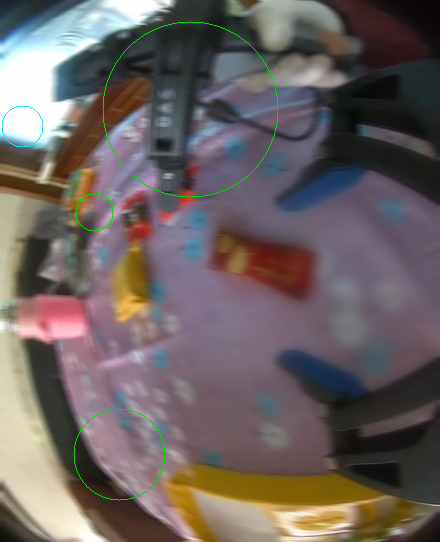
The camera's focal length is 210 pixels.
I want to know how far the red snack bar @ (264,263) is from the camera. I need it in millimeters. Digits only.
148
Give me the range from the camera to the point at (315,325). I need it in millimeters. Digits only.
127
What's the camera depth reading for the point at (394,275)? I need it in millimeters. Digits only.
99
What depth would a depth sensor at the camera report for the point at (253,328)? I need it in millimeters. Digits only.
152
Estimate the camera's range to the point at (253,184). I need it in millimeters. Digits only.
161
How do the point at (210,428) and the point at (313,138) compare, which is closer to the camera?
point at (313,138)
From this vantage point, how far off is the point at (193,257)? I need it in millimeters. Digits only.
189
